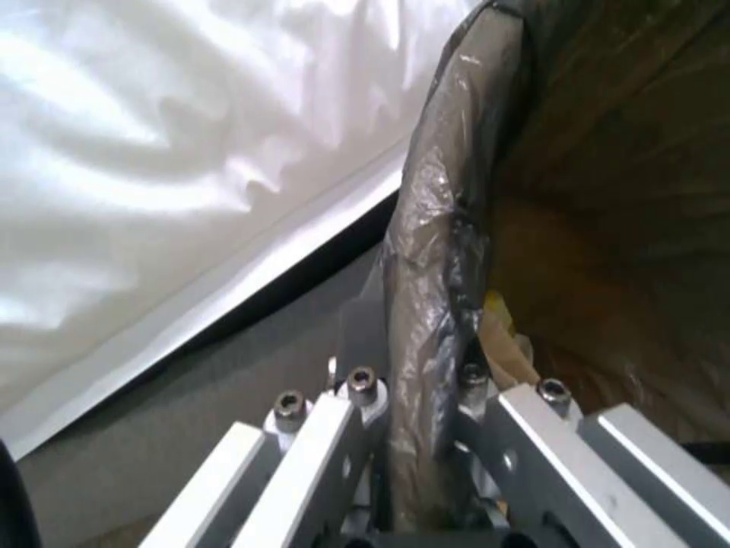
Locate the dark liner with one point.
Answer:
(430,251)

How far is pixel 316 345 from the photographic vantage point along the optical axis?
0.44m

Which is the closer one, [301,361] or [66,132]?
[66,132]

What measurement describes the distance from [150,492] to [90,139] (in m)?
0.27

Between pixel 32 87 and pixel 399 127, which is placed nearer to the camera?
pixel 32 87

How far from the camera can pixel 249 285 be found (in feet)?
1.05

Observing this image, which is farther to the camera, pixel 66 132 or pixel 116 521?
pixel 116 521

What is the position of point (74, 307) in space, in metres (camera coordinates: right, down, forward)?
(-0.218, 0.017, 0.279)

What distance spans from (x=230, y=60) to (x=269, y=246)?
0.368 feet

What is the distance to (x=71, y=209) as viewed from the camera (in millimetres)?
257

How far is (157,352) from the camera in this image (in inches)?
12.78

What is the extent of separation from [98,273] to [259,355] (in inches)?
6.31

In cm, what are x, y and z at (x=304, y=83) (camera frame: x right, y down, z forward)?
(-4.6, -11.7, 29.7)

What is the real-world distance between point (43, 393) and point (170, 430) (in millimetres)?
104

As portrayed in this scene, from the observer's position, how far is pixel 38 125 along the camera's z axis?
0.24 m

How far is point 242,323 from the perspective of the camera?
36.7 cm

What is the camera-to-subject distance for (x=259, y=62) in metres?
0.28

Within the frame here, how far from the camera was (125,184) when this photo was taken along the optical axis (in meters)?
0.27
